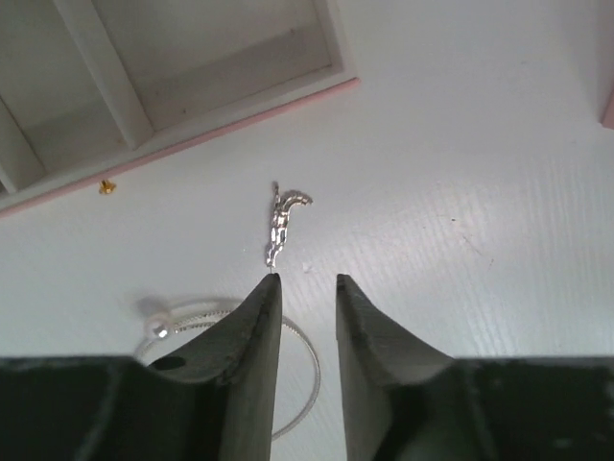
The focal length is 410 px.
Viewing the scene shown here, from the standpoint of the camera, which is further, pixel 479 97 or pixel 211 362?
pixel 479 97

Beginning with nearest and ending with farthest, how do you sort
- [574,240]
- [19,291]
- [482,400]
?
1. [482,400]
2. [19,291]
3. [574,240]

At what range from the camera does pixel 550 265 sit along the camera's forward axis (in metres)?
0.23

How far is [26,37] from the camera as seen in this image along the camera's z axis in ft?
0.51

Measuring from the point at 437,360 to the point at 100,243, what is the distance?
0.17m

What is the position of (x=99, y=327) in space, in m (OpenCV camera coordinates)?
(-0.109, 0.051, 0.216)

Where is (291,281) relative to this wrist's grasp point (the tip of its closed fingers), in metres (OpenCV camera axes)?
(-0.009, 0.009, 0.069)

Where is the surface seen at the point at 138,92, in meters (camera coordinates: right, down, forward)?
(-0.068, -0.056, 0.167)

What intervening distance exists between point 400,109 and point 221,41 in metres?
0.08

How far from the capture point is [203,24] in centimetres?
16.1

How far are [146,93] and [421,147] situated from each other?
0.12m

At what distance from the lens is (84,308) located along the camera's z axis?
21.1 centimetres

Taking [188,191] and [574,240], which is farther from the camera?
[574,240]

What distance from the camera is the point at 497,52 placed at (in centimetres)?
18.1

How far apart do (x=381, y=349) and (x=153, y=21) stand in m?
0.15

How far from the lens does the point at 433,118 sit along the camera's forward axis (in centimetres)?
19.0

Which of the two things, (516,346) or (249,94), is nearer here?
(249,94)

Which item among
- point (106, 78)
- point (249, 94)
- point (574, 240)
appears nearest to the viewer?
point (106, 78)

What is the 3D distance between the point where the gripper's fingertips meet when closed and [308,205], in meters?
0.06

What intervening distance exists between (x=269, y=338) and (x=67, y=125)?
5.14 inches

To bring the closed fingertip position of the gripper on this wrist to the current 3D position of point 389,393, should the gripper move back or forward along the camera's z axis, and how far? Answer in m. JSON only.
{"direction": "back", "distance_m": 0.101}

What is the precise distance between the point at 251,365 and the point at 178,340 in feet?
0.53

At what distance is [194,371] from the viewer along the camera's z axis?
67 millimetres

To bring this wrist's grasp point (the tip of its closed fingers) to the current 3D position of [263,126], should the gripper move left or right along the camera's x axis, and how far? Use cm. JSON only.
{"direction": "left", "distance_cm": 2.0}

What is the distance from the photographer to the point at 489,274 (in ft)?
0.76

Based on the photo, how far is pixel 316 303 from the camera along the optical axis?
22.6 centimetres

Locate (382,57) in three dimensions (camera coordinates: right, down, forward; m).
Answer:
(0.032, -0.074, 0.177)
